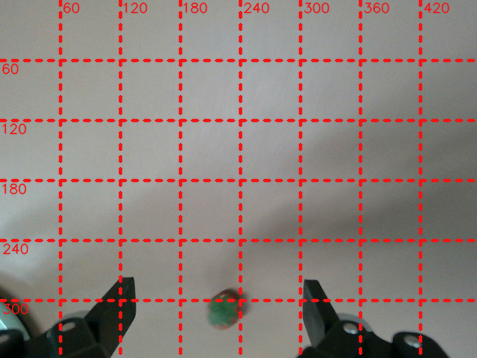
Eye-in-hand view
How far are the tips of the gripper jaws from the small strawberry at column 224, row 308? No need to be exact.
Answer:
~0.12 metres
